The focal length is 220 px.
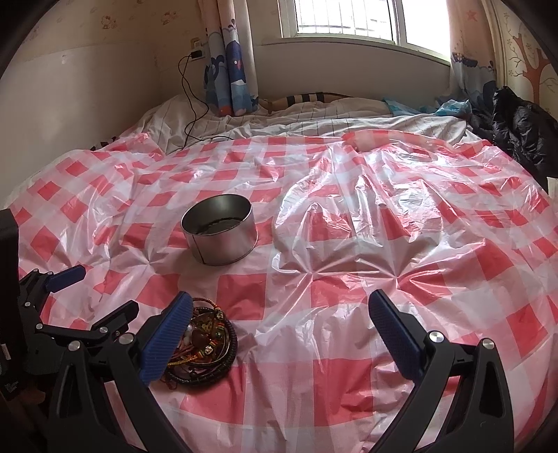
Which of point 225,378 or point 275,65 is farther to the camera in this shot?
point 275,65

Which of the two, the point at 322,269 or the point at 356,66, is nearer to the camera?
the point at 322,269

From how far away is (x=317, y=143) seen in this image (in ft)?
1.907

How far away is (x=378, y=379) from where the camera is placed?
131mm

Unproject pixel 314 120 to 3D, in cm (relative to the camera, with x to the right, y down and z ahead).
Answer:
(13.2, -44.3, 74.6)

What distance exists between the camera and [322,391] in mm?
121

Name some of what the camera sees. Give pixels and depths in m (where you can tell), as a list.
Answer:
- black cable [188, 105]
- tin [220, 233]: 0.240 m
- dark jacket [522, 129]

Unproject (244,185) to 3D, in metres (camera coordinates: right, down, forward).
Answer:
(-0.071, -0.098, 0.424)

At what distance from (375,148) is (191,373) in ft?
2.061

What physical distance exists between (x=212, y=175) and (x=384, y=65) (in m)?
1.080

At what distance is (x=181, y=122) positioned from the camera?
2.406 ft

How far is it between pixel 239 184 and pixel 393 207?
30.1 centimetres

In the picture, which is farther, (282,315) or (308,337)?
(282,315)

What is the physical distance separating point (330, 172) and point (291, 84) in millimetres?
799

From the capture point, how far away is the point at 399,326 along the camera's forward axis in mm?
76

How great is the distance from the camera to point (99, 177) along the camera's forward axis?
1.259 feet

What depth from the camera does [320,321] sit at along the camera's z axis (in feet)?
0.571

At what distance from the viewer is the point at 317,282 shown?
22.8 centimetres
